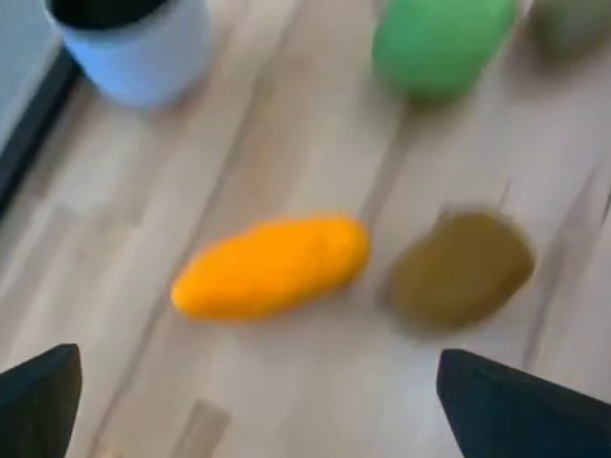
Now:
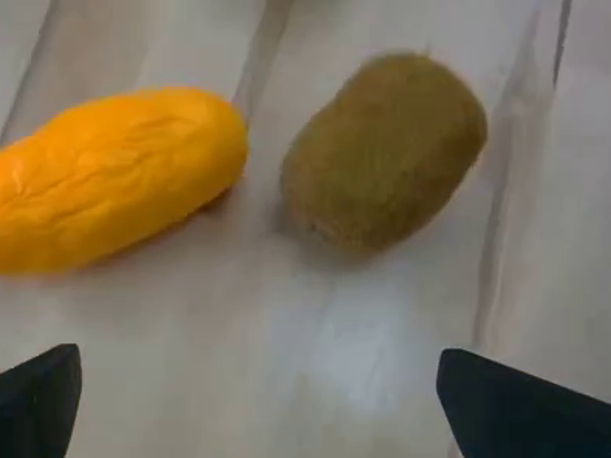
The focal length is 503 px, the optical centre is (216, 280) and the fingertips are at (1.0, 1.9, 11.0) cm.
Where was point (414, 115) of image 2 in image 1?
[481, 259]
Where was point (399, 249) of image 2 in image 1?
[466, 331]
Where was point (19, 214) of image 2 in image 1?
[232, 288]
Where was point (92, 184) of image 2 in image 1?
[275, 274]
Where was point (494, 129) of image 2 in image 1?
[550, 251]
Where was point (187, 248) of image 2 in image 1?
[322, 314]
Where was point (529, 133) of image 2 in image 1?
[579, 255]
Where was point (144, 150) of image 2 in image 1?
[308, 256]
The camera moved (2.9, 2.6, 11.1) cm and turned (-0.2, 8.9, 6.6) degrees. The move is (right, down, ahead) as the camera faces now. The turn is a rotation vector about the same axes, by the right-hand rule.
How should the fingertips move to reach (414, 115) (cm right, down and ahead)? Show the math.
Match in image 1: (481, 259)
Lens distortion: small
Without the rotation = (481, 259) rotated by (0.2, -8.9, -6.6) degrees = (384, 235)
Shift in y = 235 − 115 = 120 px
Pixels from centre = 235 − 280 = -45 px
Depth = (focal length × move down − pixels from centre × move ahead) ÷ shift = (503 × 2.6 − (-45) × 11.1) ÷ 120 = (1307.8 − (-499.5)) ÷ 120 = 1807.3 ÷ 120 = 15.1 cm
Right of the camera = (x − centre x) × depth ÷ focal length = (414 − 216) × 15.1 ÷ 503 = 5.9 cm
Down from the camera = (y − centre y) × depth ÷ focal length = (115 − 280) × 15.1 ÷ 503 = -5.0 cm
Offset = (right, down, depth) − fingertips = (5.9, -5.0, 15.1) − (1.0, 1.9, 11.0) = (4.9, -6.9, 4.1) cm
Between the fingers? no
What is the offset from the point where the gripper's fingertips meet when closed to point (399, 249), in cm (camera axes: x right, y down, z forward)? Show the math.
Match in image 1: (466, 331)
Lens distortion: small
Without the rotation = (466, 331) rotated by (0.2, -8.9, -6.6) degrees = (379, 303)
Shift in y = 303 − 249 = 54 px
Pixels from centre = 303 − 280 = 23 px
Depth = (focal length × move down − pixels from centre × move ahead) ÷ shift = (503 × 2.6 − 23 × 11.1) ÷ 54 = (1307.8 − 255.3) ÷ 54 = 1052.5 ÷ 54 = 19.5 cm
Right of the camera = (x − centre x) × depth ÷ focal length = (399 − 216) × 19.5 ÷ 503 = 7.1 cm
Down from the camera = (y − centre y) × depth ÷ focal length = (249 − 280) × 19.5 ÷ 503 = -1.2 cm
Offset = (right, down, depth) − fingertips = (7.1, -1.2, 19.5) − (1.0, 1.9, 11.0) = (6.1, -3.1, 8.5) cm
Between the fingers? no
